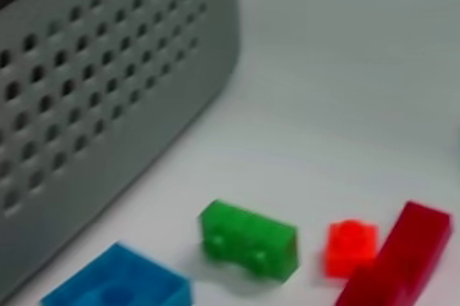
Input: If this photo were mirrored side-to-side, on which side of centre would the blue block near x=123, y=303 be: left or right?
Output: right
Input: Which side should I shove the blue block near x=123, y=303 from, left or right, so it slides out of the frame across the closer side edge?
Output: right
